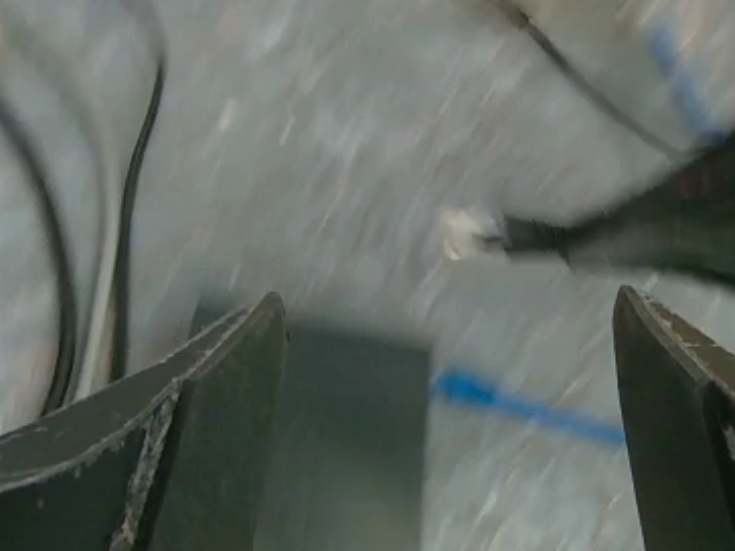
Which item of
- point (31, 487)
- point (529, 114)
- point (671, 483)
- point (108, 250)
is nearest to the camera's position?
point (31, 487)

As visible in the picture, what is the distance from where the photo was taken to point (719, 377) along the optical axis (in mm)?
97

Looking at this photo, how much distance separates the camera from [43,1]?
383mm

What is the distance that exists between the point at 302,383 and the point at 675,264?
15.3 cm

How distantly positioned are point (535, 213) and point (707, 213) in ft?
0.694

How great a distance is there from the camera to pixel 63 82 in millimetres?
369

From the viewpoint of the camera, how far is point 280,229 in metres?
0.371

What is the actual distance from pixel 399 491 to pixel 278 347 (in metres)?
0.184

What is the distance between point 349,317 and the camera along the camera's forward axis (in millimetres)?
364

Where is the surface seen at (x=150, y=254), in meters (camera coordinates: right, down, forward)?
(-0.091, -0.010, 0.350)

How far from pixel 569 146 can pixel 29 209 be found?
277 mm

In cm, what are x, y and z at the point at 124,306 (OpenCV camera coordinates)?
(-9.8, 1.2, 33.7)

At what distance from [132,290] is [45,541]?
0.283m

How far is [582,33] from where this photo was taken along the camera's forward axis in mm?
483

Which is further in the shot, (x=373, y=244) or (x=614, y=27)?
(x=614, y=27)

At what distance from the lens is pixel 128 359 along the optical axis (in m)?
0.330

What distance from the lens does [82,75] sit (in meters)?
0.374

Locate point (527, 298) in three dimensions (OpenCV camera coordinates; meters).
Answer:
(0.080, 0.011, 0.394)

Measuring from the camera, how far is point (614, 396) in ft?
1.267

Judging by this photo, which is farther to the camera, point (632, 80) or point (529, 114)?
point (632, 80)

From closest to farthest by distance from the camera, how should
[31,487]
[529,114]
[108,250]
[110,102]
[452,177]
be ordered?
[31,487], [108,250], [110,102], [452,177], [529,114]

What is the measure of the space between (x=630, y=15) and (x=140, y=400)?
49.2 cm

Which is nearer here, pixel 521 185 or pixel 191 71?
pixel 191 71
